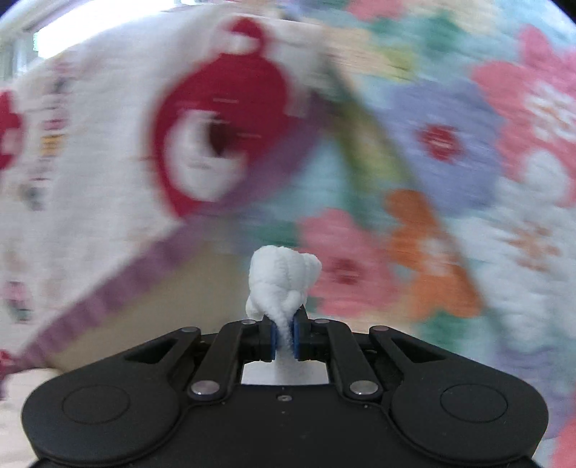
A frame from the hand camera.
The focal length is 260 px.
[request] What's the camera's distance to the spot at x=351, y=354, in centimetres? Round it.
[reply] 7 centimetres.
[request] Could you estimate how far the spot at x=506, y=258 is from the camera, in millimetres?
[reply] 193 millimetres.
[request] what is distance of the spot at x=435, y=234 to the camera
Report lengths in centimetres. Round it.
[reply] 28 centimetres.
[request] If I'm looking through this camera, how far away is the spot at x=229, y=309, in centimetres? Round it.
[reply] 41 centimetres.
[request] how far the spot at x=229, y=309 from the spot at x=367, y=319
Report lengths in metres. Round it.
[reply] 0.21 metres.
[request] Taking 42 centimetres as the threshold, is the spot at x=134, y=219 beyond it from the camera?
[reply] Nope.
